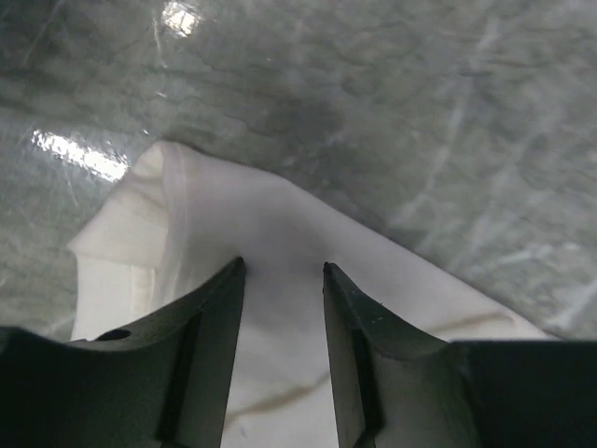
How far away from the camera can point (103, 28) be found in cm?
11.3

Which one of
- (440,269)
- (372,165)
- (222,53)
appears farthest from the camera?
(440,269)

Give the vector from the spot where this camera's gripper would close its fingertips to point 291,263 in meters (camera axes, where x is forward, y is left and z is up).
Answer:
(0.005, -0.004, 0.002)

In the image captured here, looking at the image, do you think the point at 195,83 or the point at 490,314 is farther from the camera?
the point at 490,314

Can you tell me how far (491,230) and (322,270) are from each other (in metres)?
0.081

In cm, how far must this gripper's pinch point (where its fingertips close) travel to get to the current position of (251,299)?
2.1

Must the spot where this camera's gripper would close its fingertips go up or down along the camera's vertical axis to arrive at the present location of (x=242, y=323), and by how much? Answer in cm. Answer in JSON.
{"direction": "down", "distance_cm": 2.5}

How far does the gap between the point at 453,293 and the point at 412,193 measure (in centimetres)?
5.8

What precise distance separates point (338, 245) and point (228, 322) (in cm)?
5.8

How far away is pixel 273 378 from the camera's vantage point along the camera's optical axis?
0.174m

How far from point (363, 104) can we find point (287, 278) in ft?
0.251

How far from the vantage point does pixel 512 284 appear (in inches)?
7.18

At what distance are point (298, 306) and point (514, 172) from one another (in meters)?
0.111

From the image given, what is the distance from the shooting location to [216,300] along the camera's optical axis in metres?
0.102

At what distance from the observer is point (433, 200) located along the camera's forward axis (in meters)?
0.156

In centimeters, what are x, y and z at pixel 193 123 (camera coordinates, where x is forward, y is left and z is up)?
(12.8, 3.7, 3.6)

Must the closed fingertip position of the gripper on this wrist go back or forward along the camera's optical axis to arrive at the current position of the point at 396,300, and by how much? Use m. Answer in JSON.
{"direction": "forward", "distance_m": 0.021}

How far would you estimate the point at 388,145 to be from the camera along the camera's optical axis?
0.143 m

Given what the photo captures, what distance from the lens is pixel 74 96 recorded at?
0.391 feet

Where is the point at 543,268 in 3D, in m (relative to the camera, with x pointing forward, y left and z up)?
(0.182, -0.124, -0.021)

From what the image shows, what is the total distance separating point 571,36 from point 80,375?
184mm

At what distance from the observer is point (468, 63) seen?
13.5 centimetres

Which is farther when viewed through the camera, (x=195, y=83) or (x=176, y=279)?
(x=176, y=279)

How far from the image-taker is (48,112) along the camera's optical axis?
12.0 centimetres

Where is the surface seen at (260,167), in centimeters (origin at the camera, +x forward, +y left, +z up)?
(13.8, 1.4, 2.2)

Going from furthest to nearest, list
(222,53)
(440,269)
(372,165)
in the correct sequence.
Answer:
(440,269), (372,165), (222,53)
